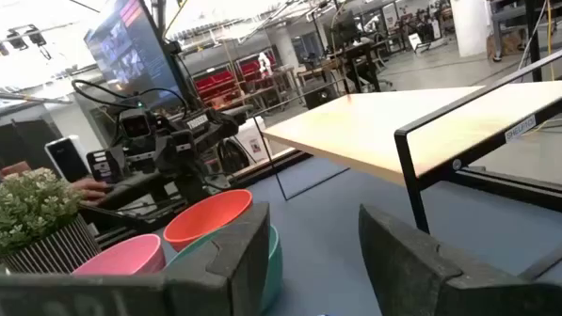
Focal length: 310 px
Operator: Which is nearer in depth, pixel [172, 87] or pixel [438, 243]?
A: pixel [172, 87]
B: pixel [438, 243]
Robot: B
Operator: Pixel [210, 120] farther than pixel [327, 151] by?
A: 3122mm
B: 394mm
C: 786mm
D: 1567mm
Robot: B
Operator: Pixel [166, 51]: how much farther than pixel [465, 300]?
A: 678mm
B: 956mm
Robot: B
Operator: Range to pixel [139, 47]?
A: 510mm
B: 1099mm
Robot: B
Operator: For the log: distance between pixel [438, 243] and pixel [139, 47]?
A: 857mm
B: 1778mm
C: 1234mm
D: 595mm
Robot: C
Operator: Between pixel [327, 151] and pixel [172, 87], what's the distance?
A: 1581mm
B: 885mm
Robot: B
